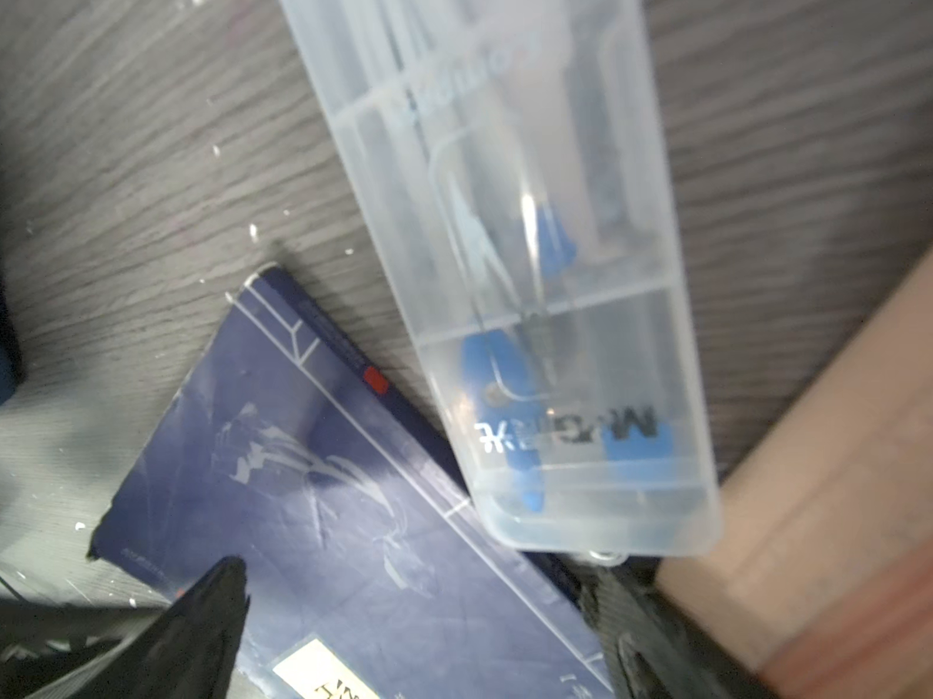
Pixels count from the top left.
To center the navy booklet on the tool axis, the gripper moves 3.5 cm to the left and 1.3 cm up.
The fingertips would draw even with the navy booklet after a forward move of 1.9 cm.
